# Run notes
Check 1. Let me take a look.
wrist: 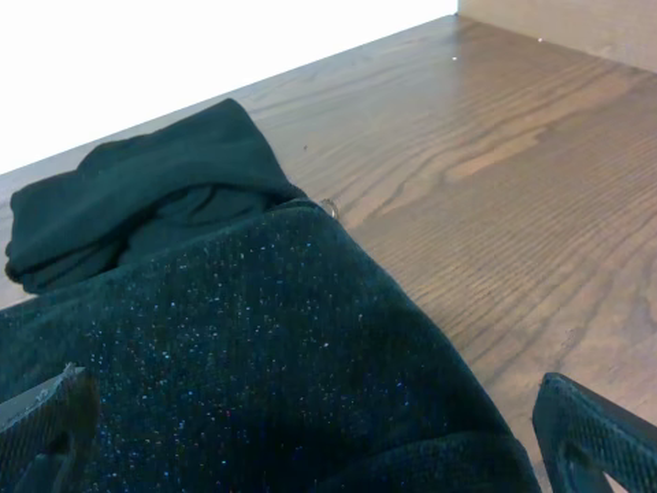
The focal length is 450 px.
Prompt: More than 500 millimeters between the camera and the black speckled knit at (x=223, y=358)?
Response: no

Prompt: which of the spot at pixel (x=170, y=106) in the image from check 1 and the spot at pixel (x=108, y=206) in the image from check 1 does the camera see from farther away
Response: spot at pixel (x=170, y=106) in the image from check 1

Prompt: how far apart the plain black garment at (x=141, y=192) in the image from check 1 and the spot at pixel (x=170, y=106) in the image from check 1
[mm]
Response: 284

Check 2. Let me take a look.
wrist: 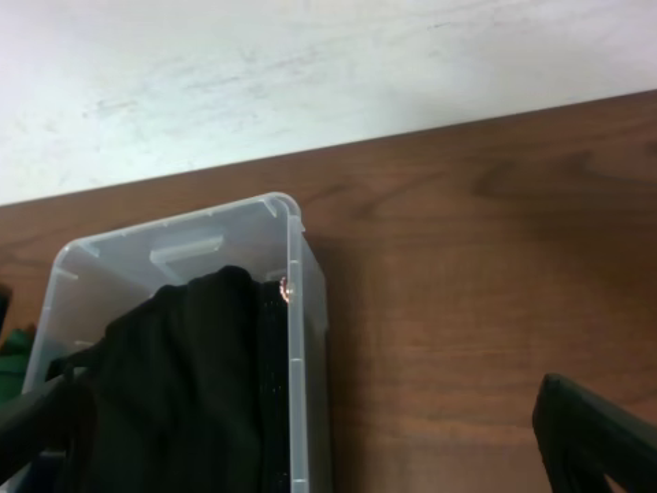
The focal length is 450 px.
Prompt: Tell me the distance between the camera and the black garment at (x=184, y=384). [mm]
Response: 368

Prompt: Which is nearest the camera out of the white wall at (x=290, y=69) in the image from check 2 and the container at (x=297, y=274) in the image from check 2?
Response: container

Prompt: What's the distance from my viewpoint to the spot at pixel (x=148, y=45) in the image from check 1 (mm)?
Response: 524

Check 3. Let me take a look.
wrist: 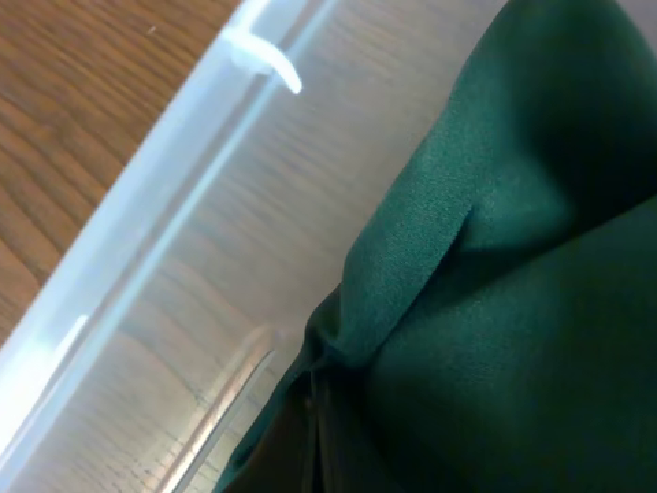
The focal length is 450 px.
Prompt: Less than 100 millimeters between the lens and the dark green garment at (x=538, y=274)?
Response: no

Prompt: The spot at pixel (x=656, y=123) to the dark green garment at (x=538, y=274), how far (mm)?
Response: 67

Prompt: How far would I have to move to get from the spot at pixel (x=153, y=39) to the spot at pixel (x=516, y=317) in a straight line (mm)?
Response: 187

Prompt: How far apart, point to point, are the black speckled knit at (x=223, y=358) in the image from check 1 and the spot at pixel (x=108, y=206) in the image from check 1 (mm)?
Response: 183

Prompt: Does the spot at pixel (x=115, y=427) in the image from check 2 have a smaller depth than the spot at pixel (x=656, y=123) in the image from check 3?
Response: no

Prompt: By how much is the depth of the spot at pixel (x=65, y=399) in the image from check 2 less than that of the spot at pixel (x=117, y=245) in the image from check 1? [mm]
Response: 256

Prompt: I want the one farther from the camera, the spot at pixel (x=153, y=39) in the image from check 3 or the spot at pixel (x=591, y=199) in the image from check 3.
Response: spot at pixel (x=153, y=39) in the image from check 3

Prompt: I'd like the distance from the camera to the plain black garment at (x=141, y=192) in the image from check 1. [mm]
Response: 338

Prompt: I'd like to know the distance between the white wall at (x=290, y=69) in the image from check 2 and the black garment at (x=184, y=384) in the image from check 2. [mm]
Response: 326

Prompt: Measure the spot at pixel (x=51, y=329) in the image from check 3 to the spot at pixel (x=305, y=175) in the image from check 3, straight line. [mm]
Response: 123

